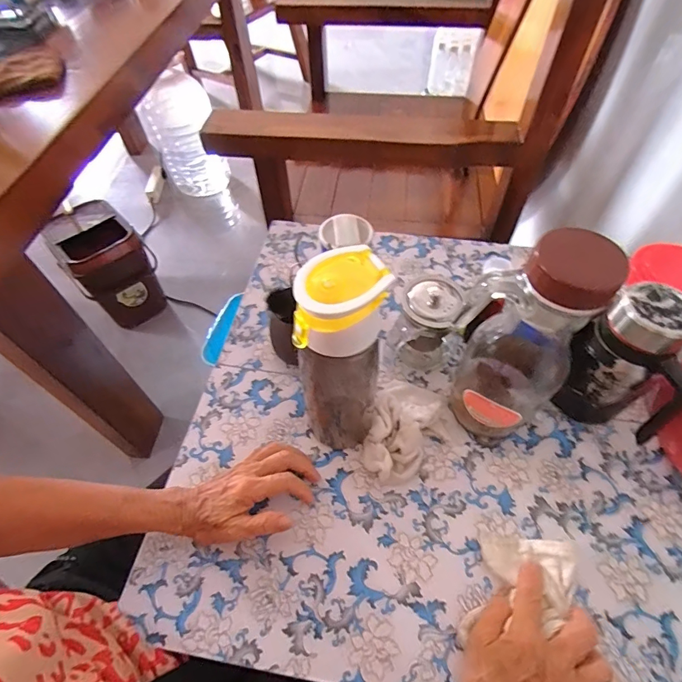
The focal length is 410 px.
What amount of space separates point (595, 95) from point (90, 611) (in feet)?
4.03

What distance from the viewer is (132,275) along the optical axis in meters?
1.15

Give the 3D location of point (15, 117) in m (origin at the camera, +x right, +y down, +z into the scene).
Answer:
(-0.493, -0.340, 0.626)

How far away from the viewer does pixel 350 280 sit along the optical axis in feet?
0.98

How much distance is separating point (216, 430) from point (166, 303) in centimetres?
91.8

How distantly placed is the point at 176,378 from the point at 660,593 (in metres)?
1.16

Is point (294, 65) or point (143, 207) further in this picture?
point (294, 65)

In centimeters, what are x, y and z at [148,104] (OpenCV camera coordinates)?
(-67.6, -83.1, 144.8)

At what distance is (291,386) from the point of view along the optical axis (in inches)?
20.68

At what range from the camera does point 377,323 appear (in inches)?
12.17

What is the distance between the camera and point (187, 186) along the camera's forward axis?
163.3 centimetres

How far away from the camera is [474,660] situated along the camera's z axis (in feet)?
1.10

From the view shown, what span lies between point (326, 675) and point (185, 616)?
139 mm

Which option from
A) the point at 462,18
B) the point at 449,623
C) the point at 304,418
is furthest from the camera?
the point at 462,18

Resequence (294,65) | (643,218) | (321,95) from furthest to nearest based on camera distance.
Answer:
(294,65), (321,95), (643,218)

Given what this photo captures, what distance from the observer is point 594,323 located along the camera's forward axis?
44.1 cm

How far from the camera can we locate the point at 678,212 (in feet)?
1.97

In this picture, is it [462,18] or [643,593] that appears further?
[462,18]

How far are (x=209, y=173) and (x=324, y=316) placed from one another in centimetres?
155.1

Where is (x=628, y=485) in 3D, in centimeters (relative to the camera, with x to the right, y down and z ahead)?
(31.4, 15.8, 45.0)

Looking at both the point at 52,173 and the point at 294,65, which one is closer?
the point at 52,173

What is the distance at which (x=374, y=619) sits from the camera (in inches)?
15.10

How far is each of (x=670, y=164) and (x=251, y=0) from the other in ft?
6.44
